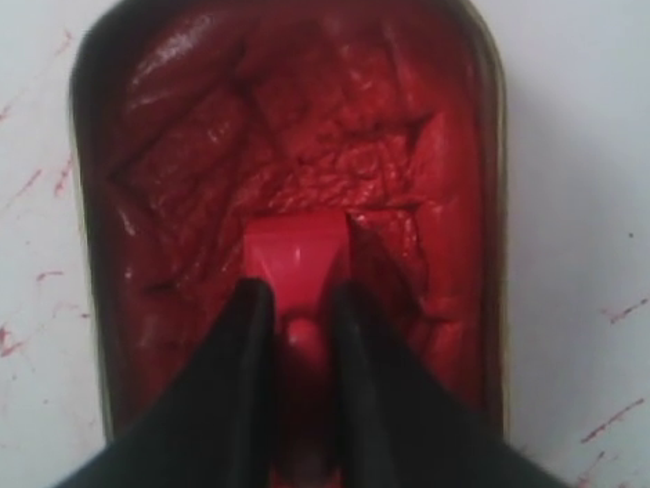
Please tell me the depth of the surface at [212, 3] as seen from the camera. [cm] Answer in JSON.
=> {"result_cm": 12.4}
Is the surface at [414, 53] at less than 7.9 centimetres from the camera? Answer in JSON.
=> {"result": false}
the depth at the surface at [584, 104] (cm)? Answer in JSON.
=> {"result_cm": 14.8}
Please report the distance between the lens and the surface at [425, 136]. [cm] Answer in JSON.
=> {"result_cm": 13.6}
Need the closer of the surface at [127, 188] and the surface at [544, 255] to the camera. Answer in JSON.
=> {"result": "surface at [127, 188]"}
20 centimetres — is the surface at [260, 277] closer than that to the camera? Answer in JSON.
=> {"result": true}
